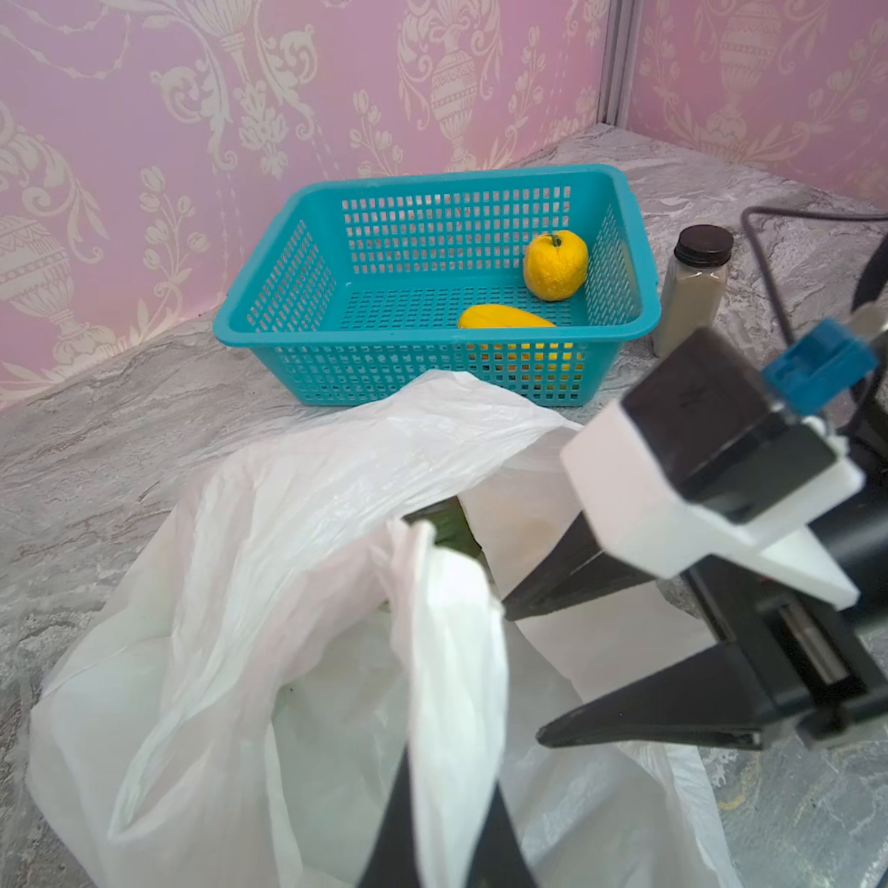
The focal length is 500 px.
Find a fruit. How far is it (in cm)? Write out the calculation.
Pixel: (553, 263)
Edge pixels: (523, 266), (587, 266)
Span in pixels = 587 - 523 = 64 px
Actual span: about 6.5 cm
Depth = focal length * actual span / span in pixels = 500 * 6.5 / 64 = 50.8 cm
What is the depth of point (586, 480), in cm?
11.8
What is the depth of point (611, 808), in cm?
26.8
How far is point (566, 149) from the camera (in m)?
0.800
